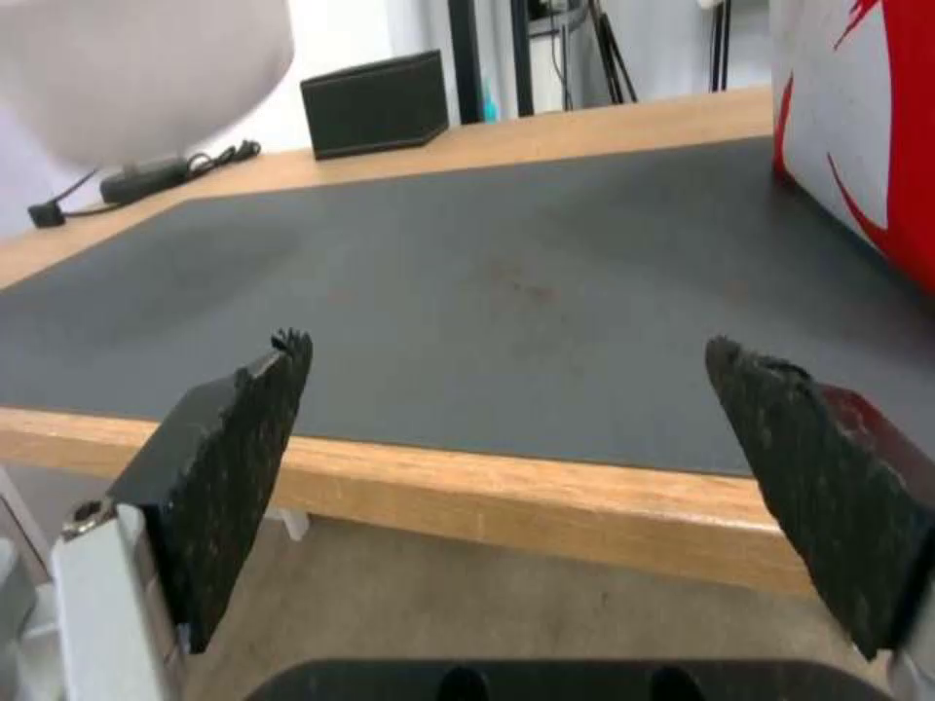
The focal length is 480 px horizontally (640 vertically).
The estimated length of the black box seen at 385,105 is twenty-two centimetres.
